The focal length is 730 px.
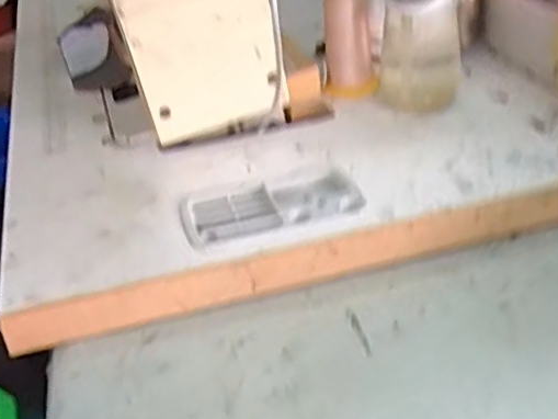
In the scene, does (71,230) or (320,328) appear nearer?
(320,328)

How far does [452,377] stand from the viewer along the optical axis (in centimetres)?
48.2

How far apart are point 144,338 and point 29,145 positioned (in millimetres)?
287

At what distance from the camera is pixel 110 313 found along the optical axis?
52.7 centimetres

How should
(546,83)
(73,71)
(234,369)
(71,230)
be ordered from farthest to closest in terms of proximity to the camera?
(73,71)
(546,83)
(71,230)
(234,369)

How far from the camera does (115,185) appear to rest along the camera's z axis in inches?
25.56

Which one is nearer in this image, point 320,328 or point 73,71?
point 320,328

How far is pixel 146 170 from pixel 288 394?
0.927 ft

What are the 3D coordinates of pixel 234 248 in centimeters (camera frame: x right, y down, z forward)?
(-3.4, 2.9, 55.1)

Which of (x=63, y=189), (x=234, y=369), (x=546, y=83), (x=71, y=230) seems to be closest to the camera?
(x=234, y=369)

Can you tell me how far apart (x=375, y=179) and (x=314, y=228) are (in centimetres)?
8.3

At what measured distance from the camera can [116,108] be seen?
796 mm

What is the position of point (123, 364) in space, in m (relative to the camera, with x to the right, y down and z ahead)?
(-0.109, 0.108, 0.511)

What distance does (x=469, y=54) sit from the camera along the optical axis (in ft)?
2.731

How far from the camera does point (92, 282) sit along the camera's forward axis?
1.718 feet

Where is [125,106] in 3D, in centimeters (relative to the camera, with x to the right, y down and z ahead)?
(-16.6, -11.1, 79.3)

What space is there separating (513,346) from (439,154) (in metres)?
0.202

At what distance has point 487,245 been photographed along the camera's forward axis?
59.7 cm

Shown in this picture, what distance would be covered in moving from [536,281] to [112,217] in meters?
0.336

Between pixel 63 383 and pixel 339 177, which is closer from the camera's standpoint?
pixel 63 383

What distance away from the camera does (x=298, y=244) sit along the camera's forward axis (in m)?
0.551

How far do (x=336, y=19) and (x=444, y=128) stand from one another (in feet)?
0.554

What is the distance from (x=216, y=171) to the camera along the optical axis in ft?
2.160
